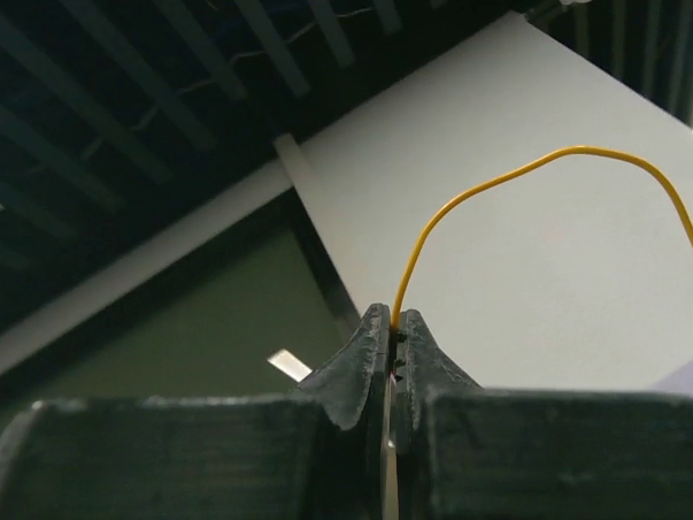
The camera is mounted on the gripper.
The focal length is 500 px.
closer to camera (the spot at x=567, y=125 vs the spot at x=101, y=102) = the spot at x=567, y=125
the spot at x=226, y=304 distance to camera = 1.4 m
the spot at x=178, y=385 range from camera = 1.3 m
